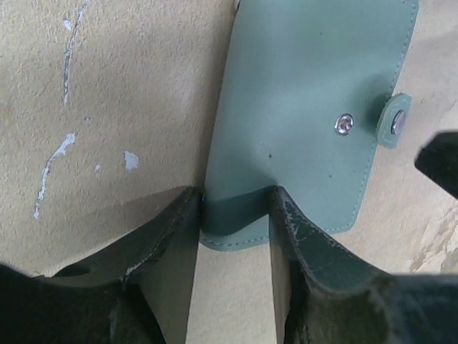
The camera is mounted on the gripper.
Question: To center the gripper on the card holder near (306, 96), go left or right? Reply in plain English.
Answer: That's right.

Question: Give the along-axis distance from the fingertip plane to the card holder near (306, 96). Reply in plain English.
Answer: About 0.8 inches, forward only.

